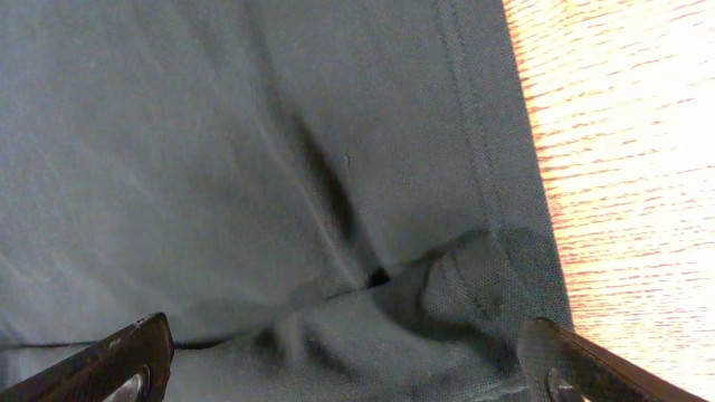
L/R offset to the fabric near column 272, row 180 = Left by 0.036 metres.
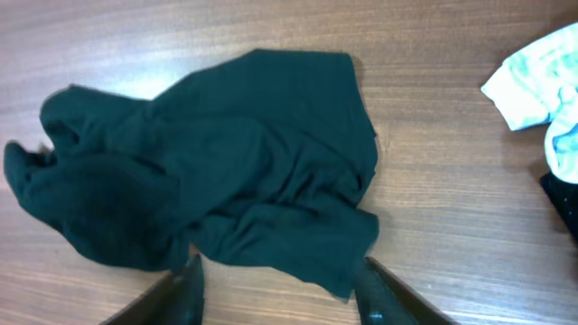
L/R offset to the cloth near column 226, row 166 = Left by 0.084 metres.
